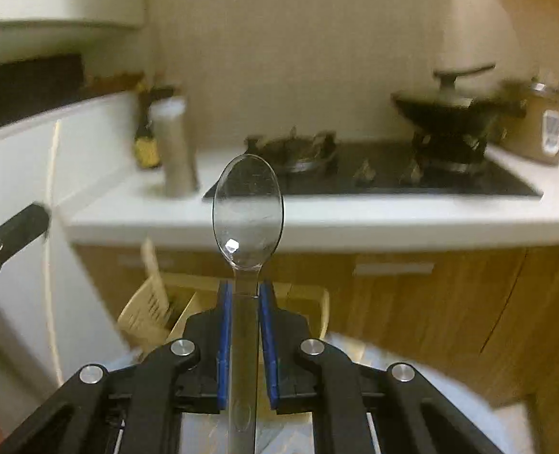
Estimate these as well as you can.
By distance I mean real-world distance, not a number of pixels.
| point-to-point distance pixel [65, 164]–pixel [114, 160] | 18.9 centimeters. |
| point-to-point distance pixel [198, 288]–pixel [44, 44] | 91.7 centimeters. |
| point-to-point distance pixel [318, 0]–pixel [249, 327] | 98.0 centimeters. |
